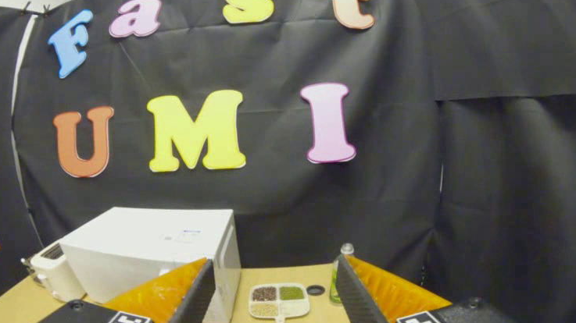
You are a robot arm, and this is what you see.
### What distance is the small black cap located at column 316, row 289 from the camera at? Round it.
25 in from the camera.

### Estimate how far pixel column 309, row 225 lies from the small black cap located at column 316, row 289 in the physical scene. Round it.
roughly 11 in

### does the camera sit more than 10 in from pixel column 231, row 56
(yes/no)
yes

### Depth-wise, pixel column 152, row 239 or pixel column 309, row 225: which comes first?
Pixel column 152, row 239, by the look of it.

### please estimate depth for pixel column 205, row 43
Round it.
Roughly 31 in from the viewpoint.

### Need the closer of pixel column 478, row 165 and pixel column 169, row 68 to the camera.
It's pixel column 478, row 165.

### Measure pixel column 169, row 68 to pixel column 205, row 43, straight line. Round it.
Roughly 7 in in a straight line.

